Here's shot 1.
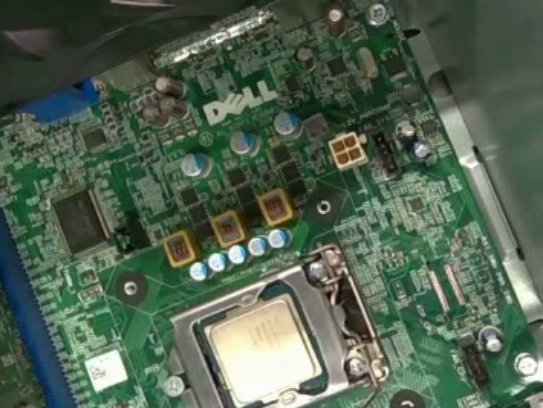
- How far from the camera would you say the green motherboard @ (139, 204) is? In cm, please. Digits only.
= 22.5
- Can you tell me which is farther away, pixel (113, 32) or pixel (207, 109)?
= pixel (207, 109)
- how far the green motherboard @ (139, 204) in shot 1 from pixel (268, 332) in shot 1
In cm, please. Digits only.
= 6.5
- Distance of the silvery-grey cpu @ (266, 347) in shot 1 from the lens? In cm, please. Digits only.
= 21.0
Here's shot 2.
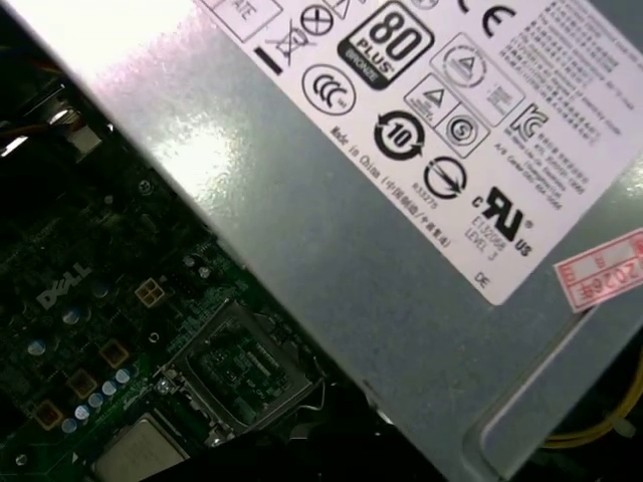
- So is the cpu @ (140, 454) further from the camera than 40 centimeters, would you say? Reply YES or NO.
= NO
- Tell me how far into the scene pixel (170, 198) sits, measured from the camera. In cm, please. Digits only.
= 19.1
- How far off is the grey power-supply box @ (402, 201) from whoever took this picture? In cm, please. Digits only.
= 5.2
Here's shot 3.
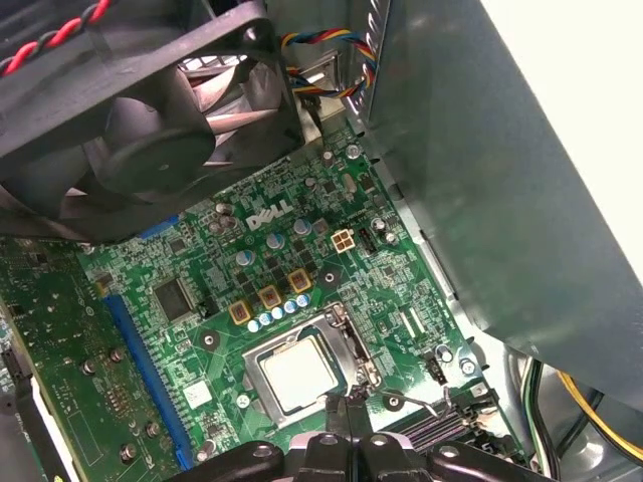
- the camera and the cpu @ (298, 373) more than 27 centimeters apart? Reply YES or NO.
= NO
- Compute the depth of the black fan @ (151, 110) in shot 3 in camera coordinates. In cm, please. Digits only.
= 10.9
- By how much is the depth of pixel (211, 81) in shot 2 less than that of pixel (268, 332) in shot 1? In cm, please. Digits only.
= 15.8
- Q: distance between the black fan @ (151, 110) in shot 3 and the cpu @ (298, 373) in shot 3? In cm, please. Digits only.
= 15.1
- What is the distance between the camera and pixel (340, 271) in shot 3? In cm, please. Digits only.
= 21.9
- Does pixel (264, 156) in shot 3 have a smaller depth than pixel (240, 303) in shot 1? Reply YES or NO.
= YES
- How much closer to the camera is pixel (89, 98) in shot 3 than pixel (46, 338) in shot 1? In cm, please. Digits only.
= 14.9
